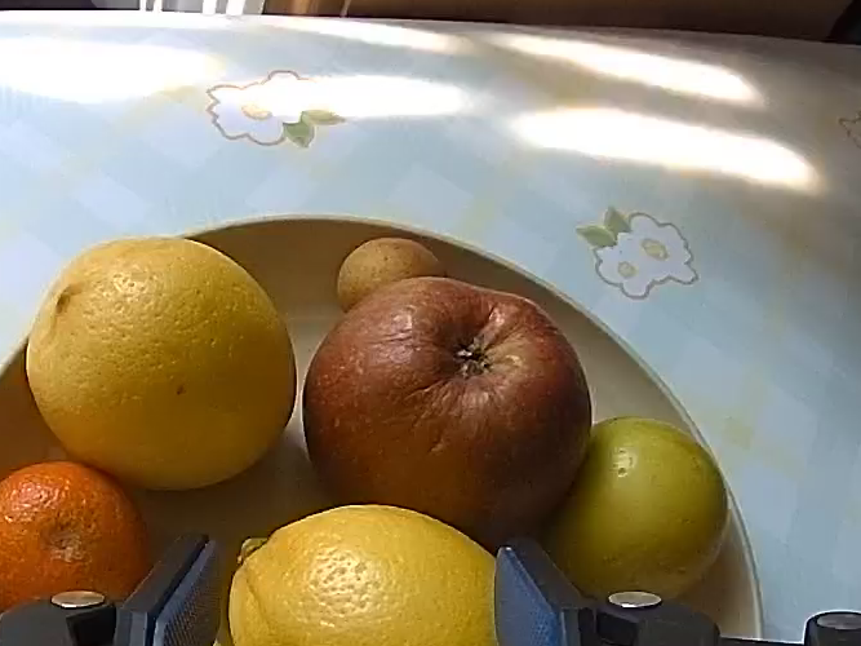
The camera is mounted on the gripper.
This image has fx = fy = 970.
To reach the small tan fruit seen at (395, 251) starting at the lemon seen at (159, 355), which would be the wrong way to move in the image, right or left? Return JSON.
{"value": "left"}

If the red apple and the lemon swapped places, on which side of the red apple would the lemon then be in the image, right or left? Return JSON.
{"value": "right"}

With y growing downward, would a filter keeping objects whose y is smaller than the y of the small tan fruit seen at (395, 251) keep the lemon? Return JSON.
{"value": "no"}

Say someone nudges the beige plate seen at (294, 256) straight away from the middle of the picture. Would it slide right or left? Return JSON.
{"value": "left"}

